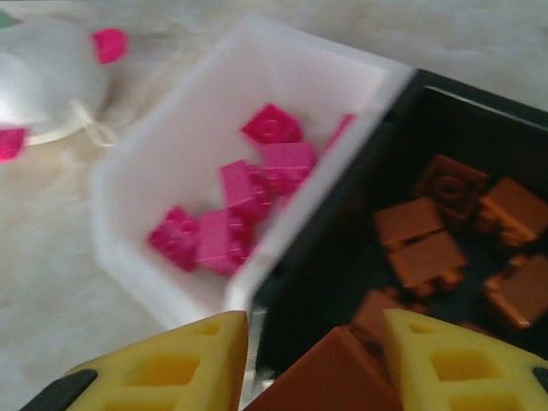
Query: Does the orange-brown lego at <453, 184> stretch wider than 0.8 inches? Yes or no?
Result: yes
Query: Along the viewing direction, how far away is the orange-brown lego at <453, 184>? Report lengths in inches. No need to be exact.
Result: 9 inches
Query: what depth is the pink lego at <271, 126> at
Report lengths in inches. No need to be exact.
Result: 11 inches
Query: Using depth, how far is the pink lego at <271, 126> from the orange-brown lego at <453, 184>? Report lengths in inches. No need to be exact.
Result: 5 inches
